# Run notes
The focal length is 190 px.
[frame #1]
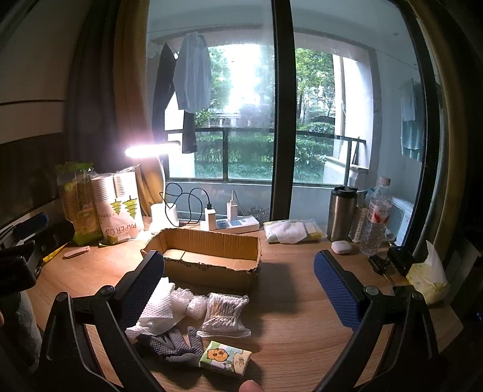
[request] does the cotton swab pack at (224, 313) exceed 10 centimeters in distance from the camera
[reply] Yes
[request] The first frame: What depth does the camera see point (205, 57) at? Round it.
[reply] Point (205, 57) has a depth from the camera of 58 centimeters.
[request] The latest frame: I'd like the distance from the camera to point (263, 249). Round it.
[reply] The depth at point (263, 249) is 51 centimeters.
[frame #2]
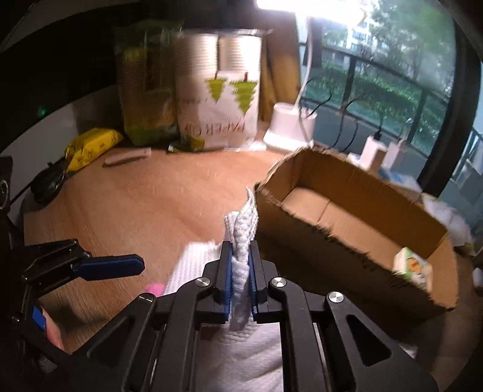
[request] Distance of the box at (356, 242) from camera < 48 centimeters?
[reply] Yes
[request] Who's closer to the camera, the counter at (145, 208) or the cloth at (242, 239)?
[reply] Of the counter at (145, 208) and the cloth at (242, 239), the camera is closer to the cloth.
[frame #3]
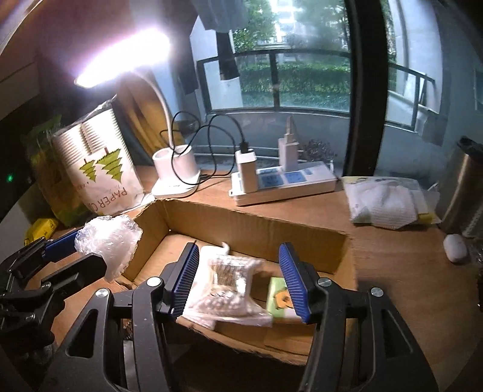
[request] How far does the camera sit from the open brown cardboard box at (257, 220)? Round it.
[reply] Along the camera's viewing axis, the open brown cardboard box at (257, 220) is 20 centimeters out.
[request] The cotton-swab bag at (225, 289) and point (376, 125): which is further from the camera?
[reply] Of the cotton-swab bag at (225, 289) and point (376, 125), the more remote from the camera is point (376, 125).
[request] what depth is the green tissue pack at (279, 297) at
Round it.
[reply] The depth at the green tissue pack at (279, 297) is 16 centimeters.
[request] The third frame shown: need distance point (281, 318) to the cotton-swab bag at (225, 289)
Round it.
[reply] distance from point (281, 318) to the cotton-swab bag at (225, 289) is roughly 6 centimeters
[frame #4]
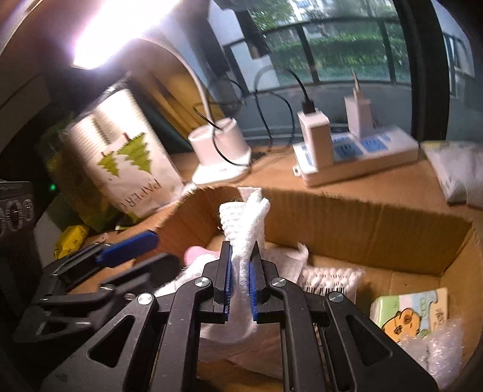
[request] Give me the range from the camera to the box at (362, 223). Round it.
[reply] The depth of the box at (362, 223) is 11 centimeters.
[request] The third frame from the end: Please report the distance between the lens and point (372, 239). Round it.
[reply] Point (372, 239) has a depth from the camera of 20 centimeters.
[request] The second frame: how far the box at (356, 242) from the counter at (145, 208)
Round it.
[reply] The actual distance between the box at (356, 242) and the counter at (145, 208) is close to 28 centimeters.
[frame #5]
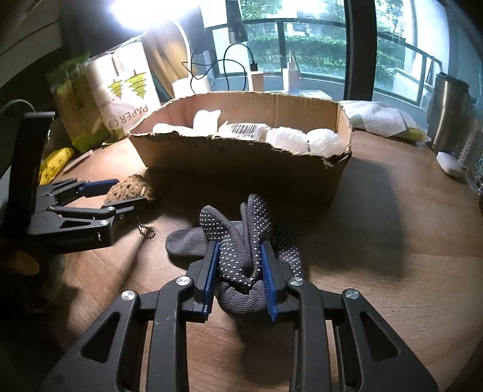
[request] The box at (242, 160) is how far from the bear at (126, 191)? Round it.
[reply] Measured in 3D, the distance from the bear at (126, 191) to the box at (242, 160) is 13 centimeters.
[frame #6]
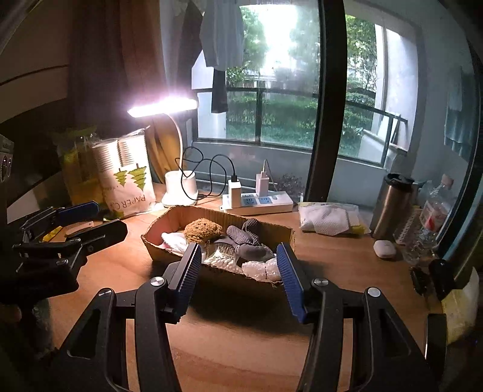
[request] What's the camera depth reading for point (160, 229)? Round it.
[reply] From where the picture was taken, point (160, 229) is about 36 centimeters away.
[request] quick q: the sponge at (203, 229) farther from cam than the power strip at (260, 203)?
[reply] No
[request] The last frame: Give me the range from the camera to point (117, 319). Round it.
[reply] Point (117, 319) appears at a camera distance of 5 centimeters.
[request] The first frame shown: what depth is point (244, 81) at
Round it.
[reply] The depth at point (244, 81) is 62 centimeters.
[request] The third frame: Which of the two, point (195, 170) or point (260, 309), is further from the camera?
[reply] For point (195, 170) versus point (260, 309), the deeper object is point (195, 170).
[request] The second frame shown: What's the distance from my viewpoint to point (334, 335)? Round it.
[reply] The depth of point (334, 335) is 5 centimeters.
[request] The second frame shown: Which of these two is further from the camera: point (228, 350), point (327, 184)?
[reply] Between point (228, 350) and point (327, 184), the one lying at greater depth is point (327, 184).
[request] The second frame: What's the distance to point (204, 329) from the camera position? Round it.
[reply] The distance between the lens and point (204, 329) is 12 centimeters.
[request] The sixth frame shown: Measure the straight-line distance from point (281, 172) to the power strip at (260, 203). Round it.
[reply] The power strip at (260, 203) lies at a distance from point (281, 172) of about 20 centimeters.
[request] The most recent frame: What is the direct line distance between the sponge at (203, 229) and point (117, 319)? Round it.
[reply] A straight line from the sponge at (203, 229) to point (117, 319) would be 28 centimeters long.
